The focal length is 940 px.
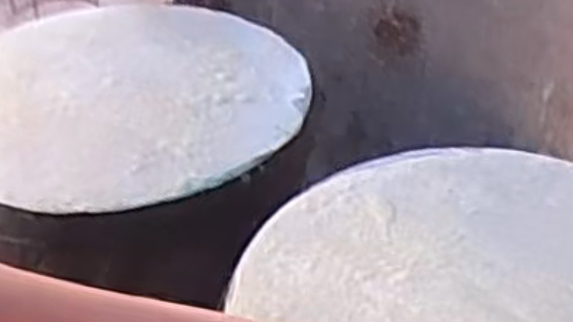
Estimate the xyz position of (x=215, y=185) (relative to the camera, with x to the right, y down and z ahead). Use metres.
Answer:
(-0.062, 0.021, 0.826)

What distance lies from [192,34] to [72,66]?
0.432ft

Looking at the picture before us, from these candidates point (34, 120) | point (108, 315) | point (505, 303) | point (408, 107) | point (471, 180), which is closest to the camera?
point (108, 315)

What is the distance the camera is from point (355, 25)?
1.43 metres

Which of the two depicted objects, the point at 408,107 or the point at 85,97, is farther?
the point at 408,107

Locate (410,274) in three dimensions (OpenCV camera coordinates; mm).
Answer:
(92, 84, 700)

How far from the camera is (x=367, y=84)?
4.849 feet

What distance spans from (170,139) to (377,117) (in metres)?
0.68

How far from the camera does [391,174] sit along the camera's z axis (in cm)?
80.6

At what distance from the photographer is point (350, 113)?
1484 millimetres

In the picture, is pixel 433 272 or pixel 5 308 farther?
pixel 433 272

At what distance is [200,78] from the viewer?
37.38 inches

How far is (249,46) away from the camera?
100.6 cm

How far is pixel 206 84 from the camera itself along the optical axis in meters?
0.94

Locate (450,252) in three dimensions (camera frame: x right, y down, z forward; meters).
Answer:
(0.125, 0.070, 0.714)

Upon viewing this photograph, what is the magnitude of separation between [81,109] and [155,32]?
0.16 meters

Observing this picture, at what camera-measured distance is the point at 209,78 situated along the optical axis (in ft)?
3.11

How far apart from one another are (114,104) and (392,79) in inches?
25.82

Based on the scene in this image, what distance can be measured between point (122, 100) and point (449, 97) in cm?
68.0

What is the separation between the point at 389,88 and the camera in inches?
57.96

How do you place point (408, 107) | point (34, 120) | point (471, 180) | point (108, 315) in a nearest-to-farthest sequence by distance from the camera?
point (108, 315), point (471, 180), point (34, 120), point (408, 107)

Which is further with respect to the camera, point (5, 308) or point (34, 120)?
point (34, 120)
